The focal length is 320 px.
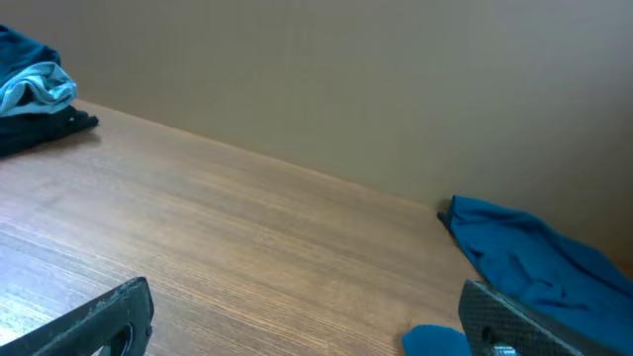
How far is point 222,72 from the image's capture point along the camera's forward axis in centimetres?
60.8

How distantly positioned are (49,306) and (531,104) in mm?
660

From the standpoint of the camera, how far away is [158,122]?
688mm

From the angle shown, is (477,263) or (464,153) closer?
(477,263)

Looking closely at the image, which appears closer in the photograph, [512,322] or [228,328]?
[512,322]

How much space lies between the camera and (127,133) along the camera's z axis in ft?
1.989

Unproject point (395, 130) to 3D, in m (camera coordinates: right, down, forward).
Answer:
(0.147, -0.085, 0.577)

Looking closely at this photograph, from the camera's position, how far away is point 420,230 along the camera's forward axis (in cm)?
52.4

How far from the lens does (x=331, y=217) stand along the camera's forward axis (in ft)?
1.656

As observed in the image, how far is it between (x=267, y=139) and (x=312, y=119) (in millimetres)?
104

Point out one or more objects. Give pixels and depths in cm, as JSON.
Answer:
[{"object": "plain wall", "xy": [346, 90], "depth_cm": 56.7}]

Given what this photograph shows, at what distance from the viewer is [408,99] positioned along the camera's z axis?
0.549m

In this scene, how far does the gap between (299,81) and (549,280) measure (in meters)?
0.486

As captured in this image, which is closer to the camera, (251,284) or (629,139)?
(251,284)

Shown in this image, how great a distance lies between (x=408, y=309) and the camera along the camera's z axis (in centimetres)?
36.2

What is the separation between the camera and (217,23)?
1.878 ft

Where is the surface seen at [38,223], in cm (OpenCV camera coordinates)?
(-30.5, 5.2, 35.2)

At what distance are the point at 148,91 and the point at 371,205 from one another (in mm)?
508
